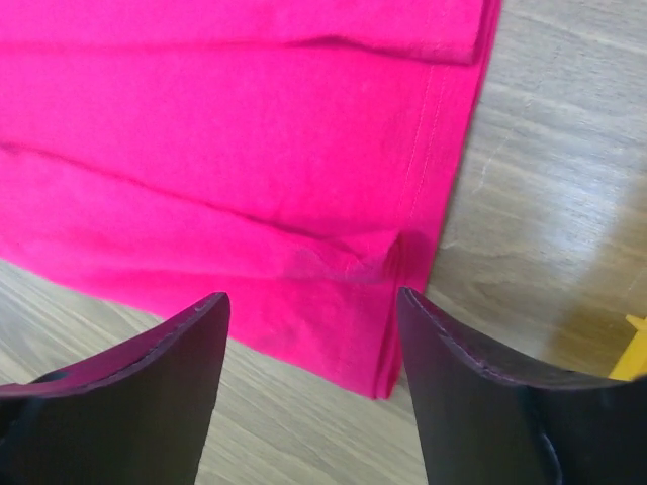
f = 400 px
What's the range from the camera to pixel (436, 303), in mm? 197 mm
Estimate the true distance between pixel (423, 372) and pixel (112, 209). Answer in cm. 23.7 cm
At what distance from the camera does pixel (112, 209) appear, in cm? 26.5 cm
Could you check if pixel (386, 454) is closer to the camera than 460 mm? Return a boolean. True
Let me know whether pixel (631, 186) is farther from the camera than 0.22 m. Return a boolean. False
